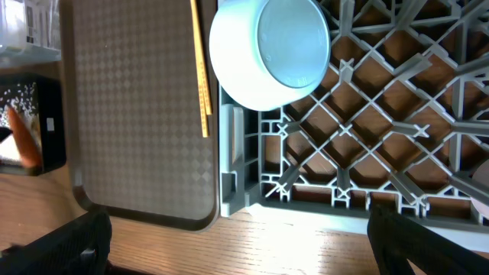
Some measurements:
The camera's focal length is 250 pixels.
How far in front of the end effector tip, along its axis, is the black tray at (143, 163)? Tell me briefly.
I'd say 27.1cm.
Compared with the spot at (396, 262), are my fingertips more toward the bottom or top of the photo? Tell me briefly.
The fingertips are closer to the top edge than the spot at (396, 262).
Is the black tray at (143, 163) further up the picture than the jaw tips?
Yes.
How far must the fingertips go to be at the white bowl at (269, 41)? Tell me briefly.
It measures 14.8cm.
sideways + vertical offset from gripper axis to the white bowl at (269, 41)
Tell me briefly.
Go 2.0cm to the right and 5.8cm up.
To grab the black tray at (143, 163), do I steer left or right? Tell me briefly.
Left, no doubt.
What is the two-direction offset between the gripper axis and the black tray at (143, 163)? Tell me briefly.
Shift 16.1cm to the left and 13.3cm down.
